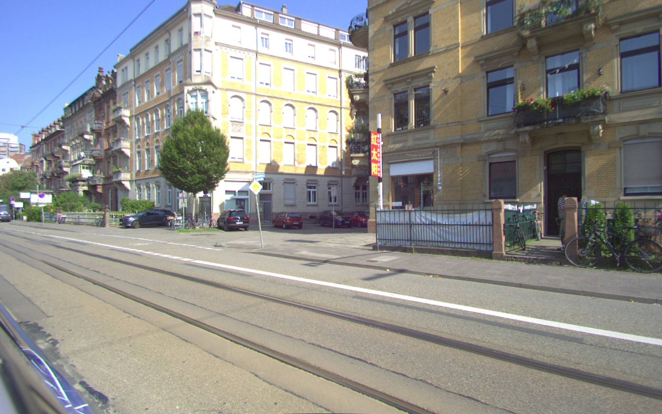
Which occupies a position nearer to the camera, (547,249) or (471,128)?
(547,249)

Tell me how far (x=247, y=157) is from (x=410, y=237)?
25.1m

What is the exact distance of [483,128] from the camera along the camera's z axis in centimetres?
1546

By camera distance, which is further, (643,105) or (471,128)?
(471,128)

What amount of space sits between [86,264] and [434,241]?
10.3 metres

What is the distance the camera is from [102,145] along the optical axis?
158ft

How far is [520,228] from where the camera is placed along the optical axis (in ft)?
35.4

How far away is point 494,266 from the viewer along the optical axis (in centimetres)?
873

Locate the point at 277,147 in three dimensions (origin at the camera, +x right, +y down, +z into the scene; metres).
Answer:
(-4.93, -5.81, 35.03)

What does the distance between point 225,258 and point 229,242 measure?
771 centimetres

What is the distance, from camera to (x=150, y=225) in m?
29.6

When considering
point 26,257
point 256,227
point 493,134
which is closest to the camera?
point 26,257

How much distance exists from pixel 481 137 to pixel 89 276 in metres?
15.3

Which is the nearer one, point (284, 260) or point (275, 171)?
point (284, 260)

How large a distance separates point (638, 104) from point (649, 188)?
291 cm

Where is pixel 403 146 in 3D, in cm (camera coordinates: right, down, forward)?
(403, -299, 1782)

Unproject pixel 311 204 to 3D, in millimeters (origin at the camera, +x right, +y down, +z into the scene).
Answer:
(-1508, -171, 37057)

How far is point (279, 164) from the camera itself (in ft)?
115

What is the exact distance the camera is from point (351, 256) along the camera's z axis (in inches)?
436

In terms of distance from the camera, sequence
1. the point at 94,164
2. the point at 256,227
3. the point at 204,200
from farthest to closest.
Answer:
the point at 94,164 > the point at 256,227 > the point at 204,200

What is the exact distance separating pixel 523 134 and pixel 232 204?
1027 inches

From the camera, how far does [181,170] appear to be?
2481 centimetres

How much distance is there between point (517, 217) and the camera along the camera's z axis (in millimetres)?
10385
